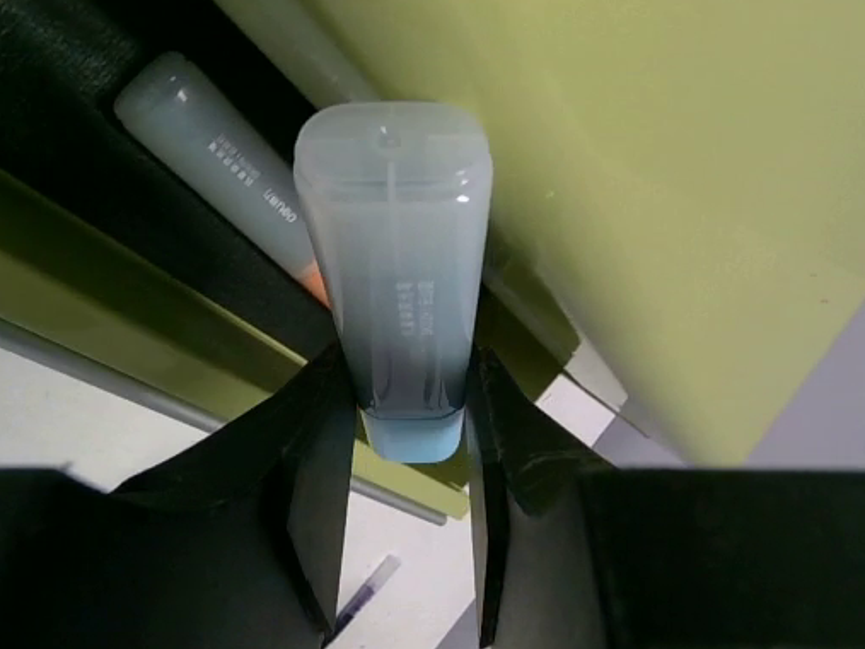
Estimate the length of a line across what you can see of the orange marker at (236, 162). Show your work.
Physical size: about 2.3 cm
Edges: (203, 197), (262, 137)
Size in the image = sqrt((262 - 203)^2 + (197 - 137)^2) = 84 px
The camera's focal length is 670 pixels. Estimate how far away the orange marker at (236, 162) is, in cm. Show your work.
Distance = focal length * physical size / size in the image = 670 * 2.3 / 84 = 18.3 cm
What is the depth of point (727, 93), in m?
0.12
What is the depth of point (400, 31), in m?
0.08
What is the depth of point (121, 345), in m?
0.14
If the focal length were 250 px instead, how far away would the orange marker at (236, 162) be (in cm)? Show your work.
Distance = focal length * physical size / size in the image = 250 * 2.3 / 84 = 6.8 cm
